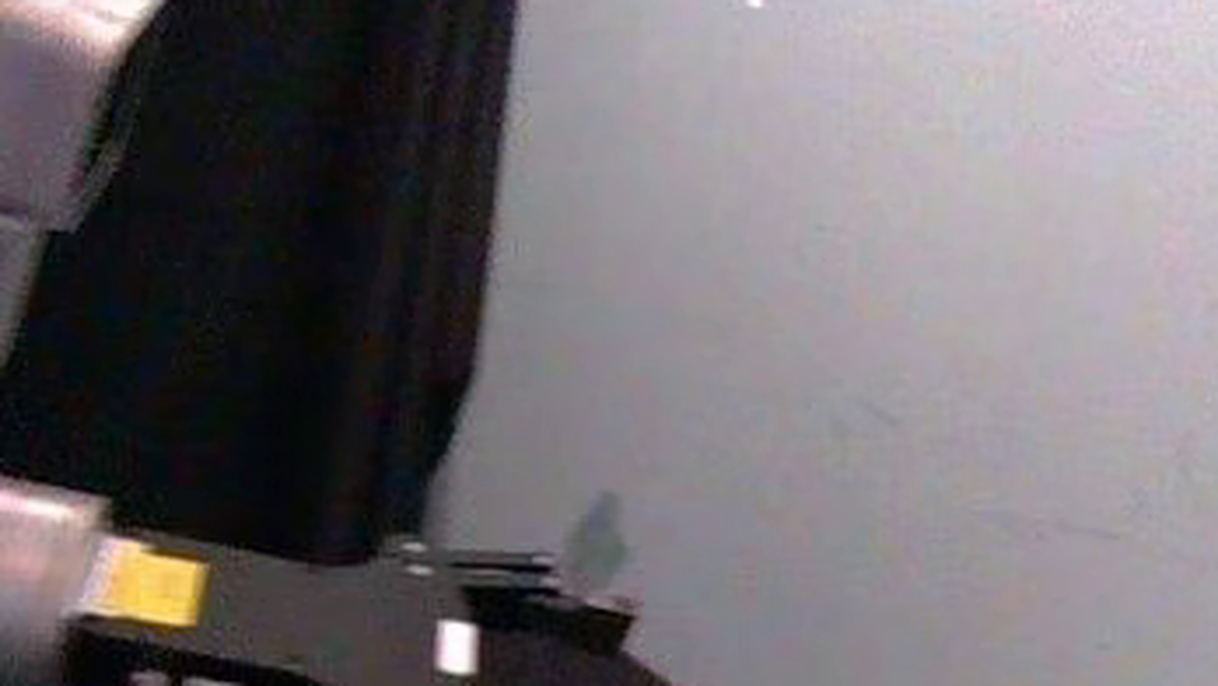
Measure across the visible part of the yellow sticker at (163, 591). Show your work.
Real size ≈ 2.3 cm
Opposite edges: (110, 576), (201, 602)
Apparent size = √((201 − 110)² + (602 − 576)²) = 95 px
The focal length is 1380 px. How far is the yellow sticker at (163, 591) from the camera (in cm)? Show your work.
Distance = focal length × real size / apparent size = 1380 × 2.3 / 95 = 33.4 cm
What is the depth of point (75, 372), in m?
0.91
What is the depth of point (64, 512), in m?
0.33
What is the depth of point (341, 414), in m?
0.97
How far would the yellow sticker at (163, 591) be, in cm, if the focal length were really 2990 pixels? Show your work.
Distance = focal length × real size / apparent size = 2990 × 2.3 / 95 = 72.4 cm
